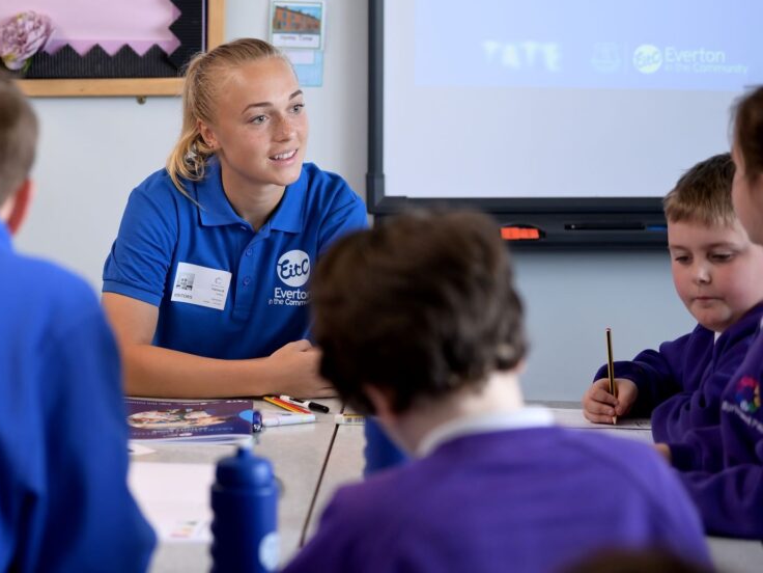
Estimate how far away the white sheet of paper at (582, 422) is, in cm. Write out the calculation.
Edges: (553, 415), (649, 427)
True span across the line of sight ≈ 13.3 cm
Apparent span = √((649 - 553)² + (427 - 415)²) = 97 px
Focal length ≈ 2390 px
Distance = focal length × true span / apparent span = 2390 × 13.3 / 97 = 327.7 cm
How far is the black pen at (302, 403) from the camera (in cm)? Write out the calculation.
Edges: (279, 397), (330, 410)
True span across the line of sight ≈ 7.2 cm
Apparent span = √((330 - 279)² + (410 - 397)²) = 53 px
Distance = focal length × true span / apparent span = 2390 × 7.2 / 53 = 324.7 cm
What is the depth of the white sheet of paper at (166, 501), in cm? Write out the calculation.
Edges: (130, 481), (212, 481)
True span across the line of sight ≈ 10.1 cm
Apparent span = 212 - 130 = 82 px
Distance = focal length × true span / apparent span = 2390 × 10.1 / 82 = 294.4 cm
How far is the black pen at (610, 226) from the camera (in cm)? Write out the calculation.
Edges: (564, 226), (646, 226)
True span across the line of sight ≈ 14.3 cm
Apparent span = 646 - 564 = 82 px
Distance = focal length × true span / apparent span = 2390 × 14.3 / 82 = 416.8 cm
